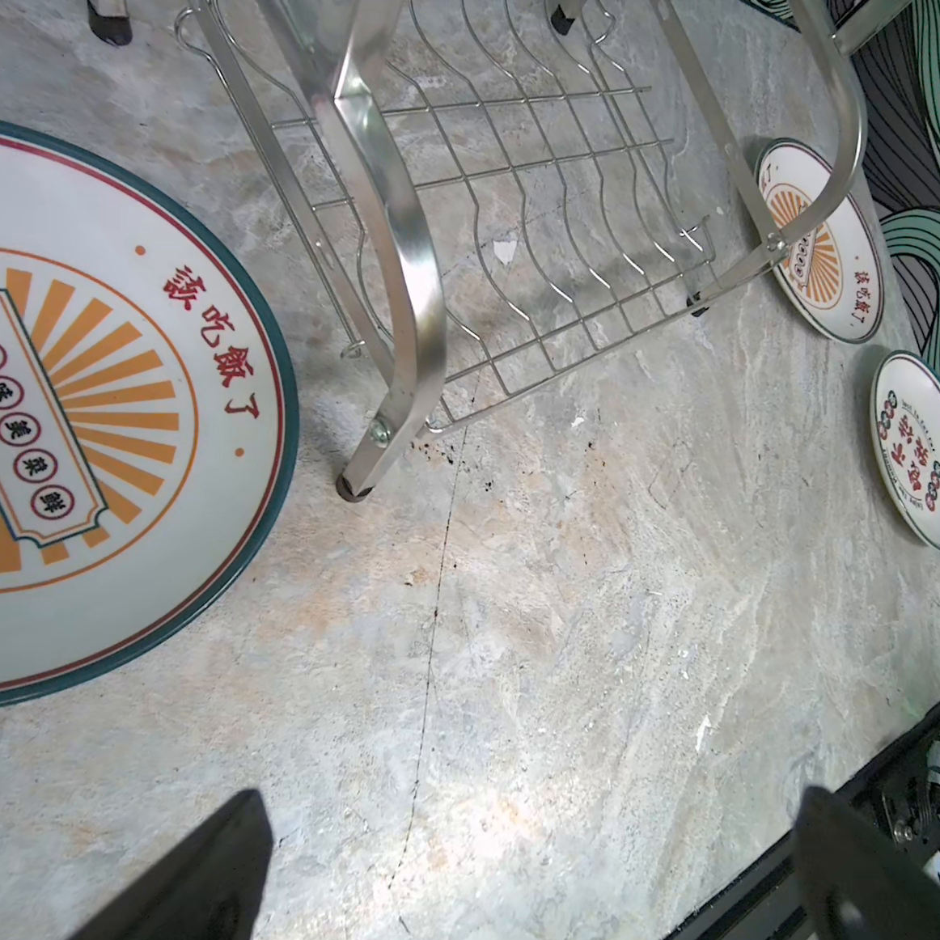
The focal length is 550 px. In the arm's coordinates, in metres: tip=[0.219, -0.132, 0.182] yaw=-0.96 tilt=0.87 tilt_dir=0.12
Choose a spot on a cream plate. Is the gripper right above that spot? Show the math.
Cream plate: pixel (33, 422)
Where the gripper would land: (331, 723)
Error right in the image ≈ -0.122 m
Error up in the image ≈ 0.107 m
Image right, in the arm's axes = (cos(yaw), sin(yaw)) = (cos(-0.96), sin(-0.96)) = (0.574, -0.819)
Image up, in the arm's axes = (-sin(yaw), cos(yaw)) = (0.819, 0.574)
Move = error right * image right + error up * image up = -0.122 * (0.574, -0.819) + 0.107 * (0.819, 0.574) = (0.018, 0.161) m
New position = tip + move = (0.219, -0.132) + (0.018, 0.161) = (0.237, 0.029) m
Distance to move = sqrt(0.018^2 + 0.161^2) = 0.162 m
Lined up (within 0.02 m)? 0.162 >= 0.02, so no
